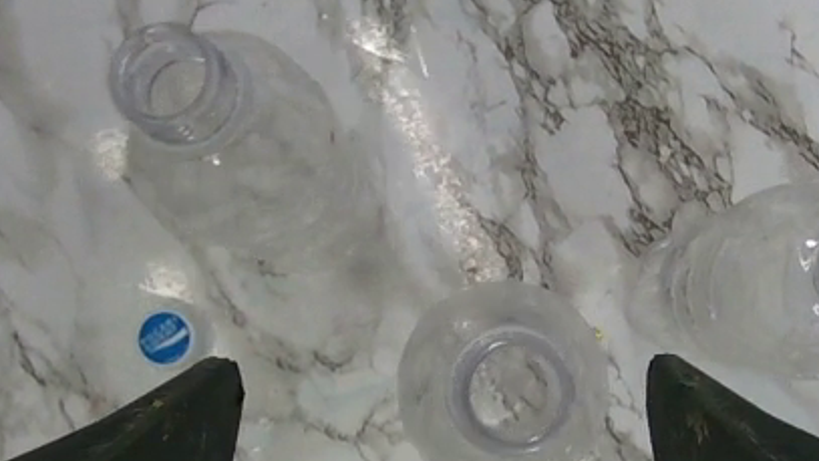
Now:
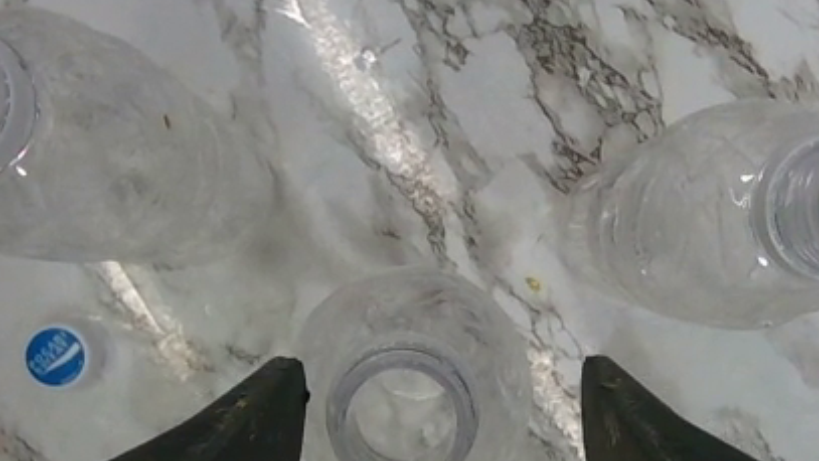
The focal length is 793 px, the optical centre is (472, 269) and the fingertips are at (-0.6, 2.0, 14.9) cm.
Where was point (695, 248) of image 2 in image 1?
[762, 296]
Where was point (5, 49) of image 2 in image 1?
[236, 61]
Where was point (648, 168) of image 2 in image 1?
[725, 228]
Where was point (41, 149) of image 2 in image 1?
[240, 143]
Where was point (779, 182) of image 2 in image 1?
out of view
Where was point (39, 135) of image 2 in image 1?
[242, 132]
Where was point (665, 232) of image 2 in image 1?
[737, 280]
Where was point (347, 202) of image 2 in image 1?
[439, 237]
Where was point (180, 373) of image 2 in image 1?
[268, 369]
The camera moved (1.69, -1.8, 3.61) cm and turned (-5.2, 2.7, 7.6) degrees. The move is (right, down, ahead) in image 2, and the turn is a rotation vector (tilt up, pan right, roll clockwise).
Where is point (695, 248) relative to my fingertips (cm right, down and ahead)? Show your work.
Same point in image 1: (762, 296)
Lens distortion: small
With the camera's turn undone = (762, 296) rotated by (5.2, -2.7, -7.6) degrees = (718, 189)
Parallax in y = 189 − 248 = -59 px
Pixels from centre = 189 − 269 = -80 px
Depth = (focal length × move down − pixels from centre × move ahead) / parallax = (793 × (-1.8) − (-80) × 3.61) / (-59) = (-1427.4 − (-288.8)) / (-59) = -1138.6 / (-59) = 19.3 cm
Right of the camera = (x − centre x) × depth / focal length = (695 − 472) × 19.3 / 793 = 5.4 cm
Down from the camera = (y − centre y) × depth / focal length = (248 − 269) × 19.3 / 793 = -0.5 cm
From the fingertips = (right, down, depth) − fingertips = (5.4, -0.5, 19.3) − (-0.6, 2.0, 14.9) = (6.0, -2.5, 4.4) cm
Is that point where the fingertips would close? no
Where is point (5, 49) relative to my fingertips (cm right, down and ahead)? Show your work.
Same point in image 1: (236, 61)
Lens distortion: small
With the camera's turn undone = (236, 61) rotated by (5.2, -2.7, -7.6) degrees = (156, 16)
Parallax in x = 156 − 5 = 151 px
Pixels from centre = 156 − 472 = -316 px
Depth = (focal length × move right − pixels from centre × move ahead) / parallax = (793 × 1.69 − (-316) × 3.61) / 151 = (1340.17 − (-1140.76)) / 151 = 2480.93 / 151 = 16.4 cm
Right of the camera ≈ -9.8 cm
Down from the camera ≈ -4.6 cm
From the fingertips = (right, down, depth) − fingertips = (-9.8, -4.6, 16.4) − (-0.6, 2.0, 14.9) = (-9.2, -6.6, 1.5) cm
Is that point where the fingertips would close? no
